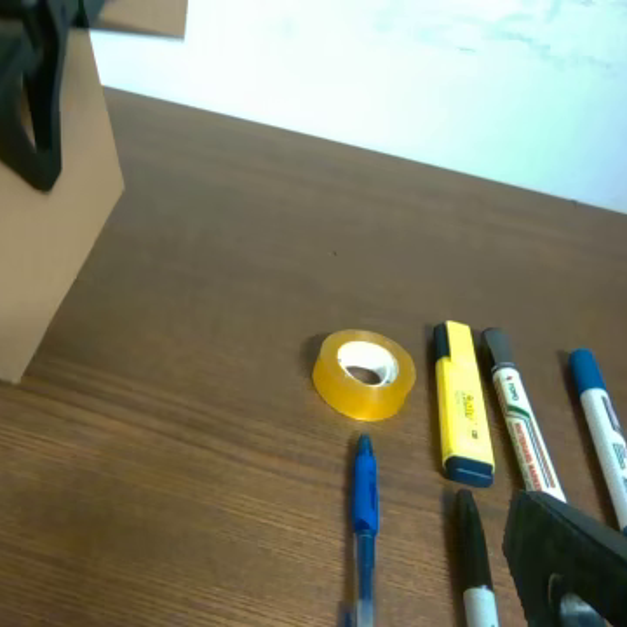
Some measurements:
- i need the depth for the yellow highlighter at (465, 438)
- 11.6 in
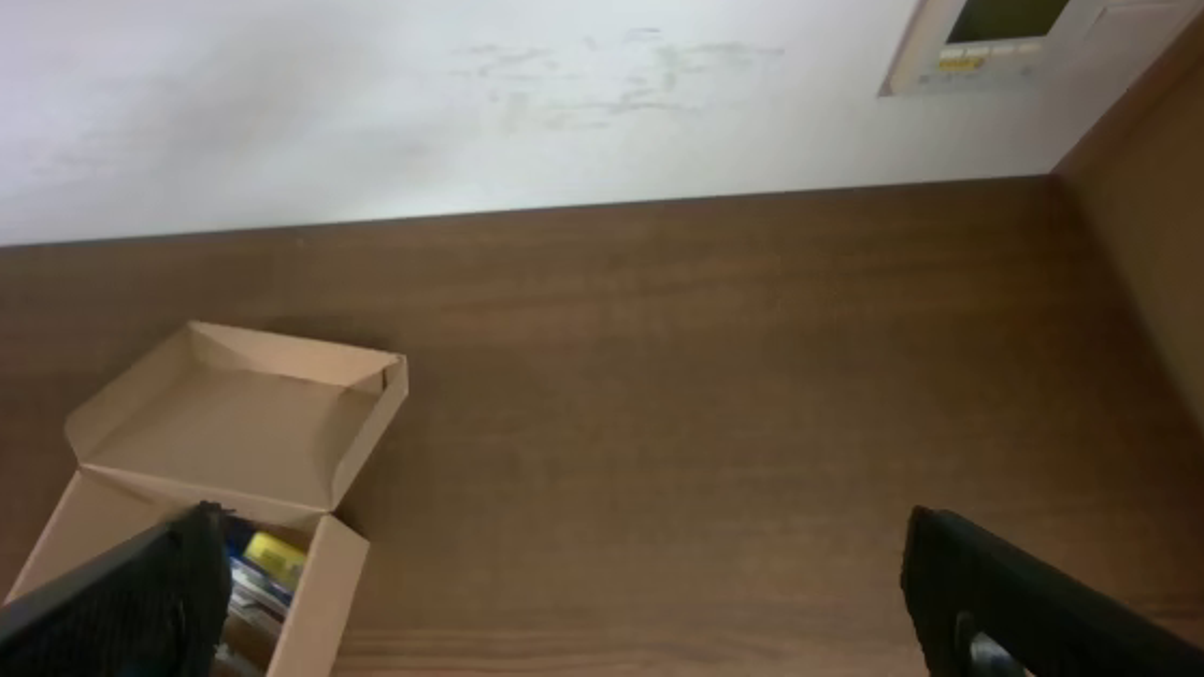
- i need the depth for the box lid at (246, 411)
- 21.8 in
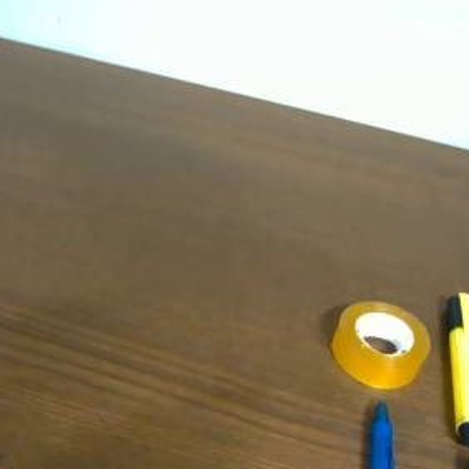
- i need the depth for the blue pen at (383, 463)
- 10.4 in
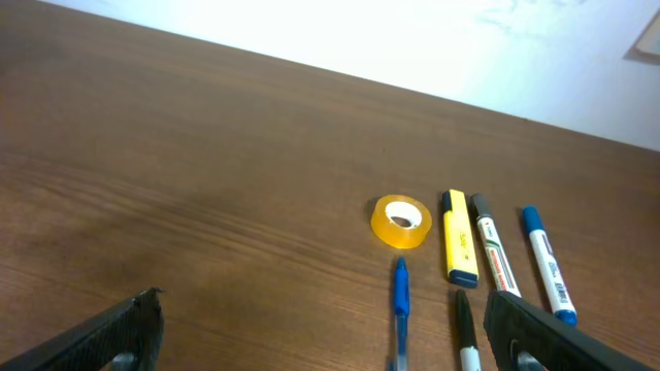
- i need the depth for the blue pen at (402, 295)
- 10.4 in
